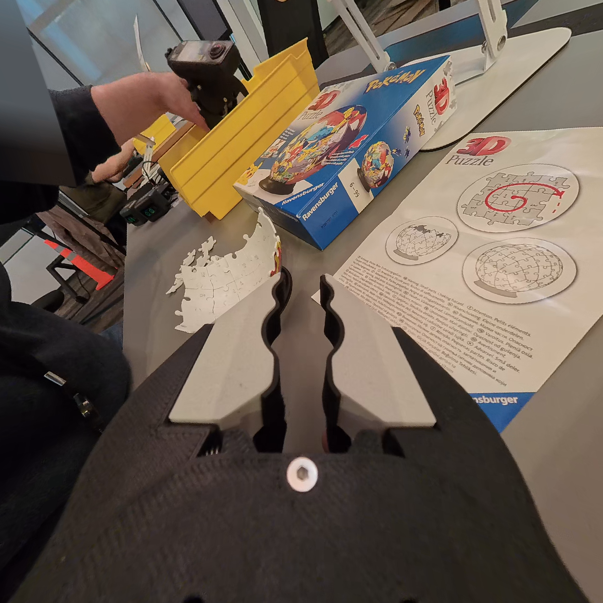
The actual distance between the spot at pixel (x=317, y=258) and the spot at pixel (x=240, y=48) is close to 5067 millimeters.
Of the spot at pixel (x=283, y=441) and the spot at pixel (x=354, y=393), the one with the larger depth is the spot at pixel (x=283, y=441).
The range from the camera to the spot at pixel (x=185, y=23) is 3532 millimeters.
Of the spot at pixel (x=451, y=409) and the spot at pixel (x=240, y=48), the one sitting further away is the spot at pixel (x=240, y=48).
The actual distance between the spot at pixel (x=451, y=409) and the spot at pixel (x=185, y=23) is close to 5482 millimeters.
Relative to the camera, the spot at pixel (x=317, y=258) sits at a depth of 250 millimeters.
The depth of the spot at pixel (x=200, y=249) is 411 millimeters.
